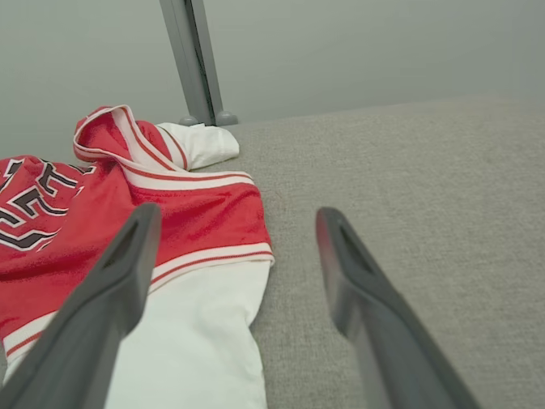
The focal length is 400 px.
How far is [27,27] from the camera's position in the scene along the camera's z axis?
59.6 centimetres

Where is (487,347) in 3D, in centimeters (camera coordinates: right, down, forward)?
(10.3, 6.9, 19.9)

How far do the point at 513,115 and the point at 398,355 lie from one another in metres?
0.378

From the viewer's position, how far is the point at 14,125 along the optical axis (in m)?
0.706

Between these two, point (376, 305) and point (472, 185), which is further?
point (472, 185)

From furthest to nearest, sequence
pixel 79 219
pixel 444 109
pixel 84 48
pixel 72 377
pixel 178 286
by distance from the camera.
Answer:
1. pixel 84 48
2. pixel 444 109
3. pixel 79 219
4. pixel 178 286
5. pixel 72 377

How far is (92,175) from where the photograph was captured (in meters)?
0.291

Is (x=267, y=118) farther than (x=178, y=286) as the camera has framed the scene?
Yes

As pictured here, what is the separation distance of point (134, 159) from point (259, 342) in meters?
0.170

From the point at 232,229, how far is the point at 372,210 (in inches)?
3.85

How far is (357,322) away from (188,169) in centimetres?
27.3

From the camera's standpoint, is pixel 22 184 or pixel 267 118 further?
pixel 267 118

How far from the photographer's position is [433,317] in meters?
0.213

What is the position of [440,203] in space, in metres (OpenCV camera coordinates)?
(0.114, -0.001, 0.279)

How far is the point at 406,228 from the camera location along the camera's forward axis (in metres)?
0.262

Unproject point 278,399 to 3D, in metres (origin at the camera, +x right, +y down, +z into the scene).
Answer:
(0.003, 0.091, 0.186)

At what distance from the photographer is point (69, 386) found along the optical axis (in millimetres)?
59

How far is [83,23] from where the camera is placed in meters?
0.597

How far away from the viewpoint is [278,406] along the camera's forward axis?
0.605 ft

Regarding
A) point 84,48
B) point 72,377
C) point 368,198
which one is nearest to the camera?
point 72,377

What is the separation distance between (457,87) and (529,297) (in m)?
0.552

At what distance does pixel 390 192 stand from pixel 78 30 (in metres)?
0.572

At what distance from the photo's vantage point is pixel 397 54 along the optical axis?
2.109 ft
